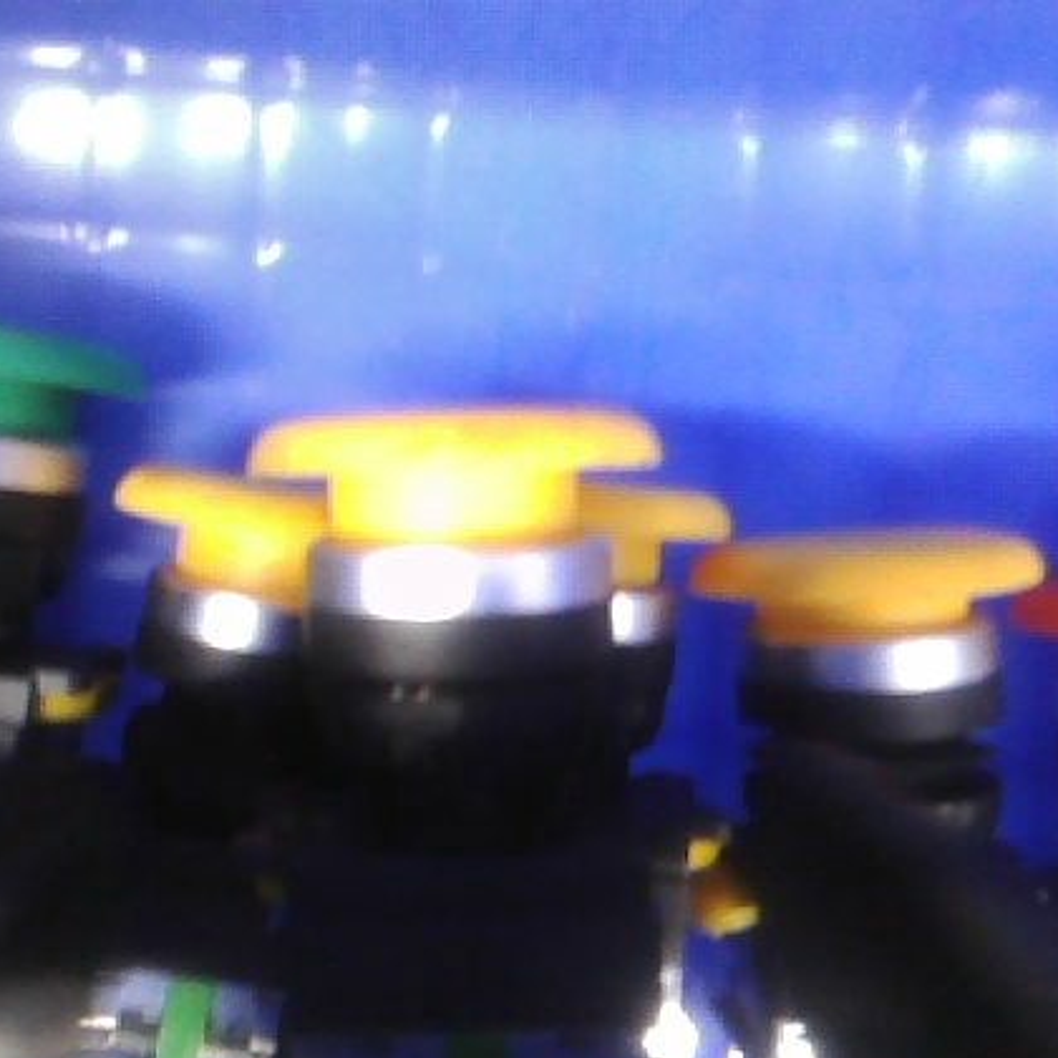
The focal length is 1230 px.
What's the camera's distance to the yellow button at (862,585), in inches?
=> 5 inches.
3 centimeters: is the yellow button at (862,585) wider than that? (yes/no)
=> No.
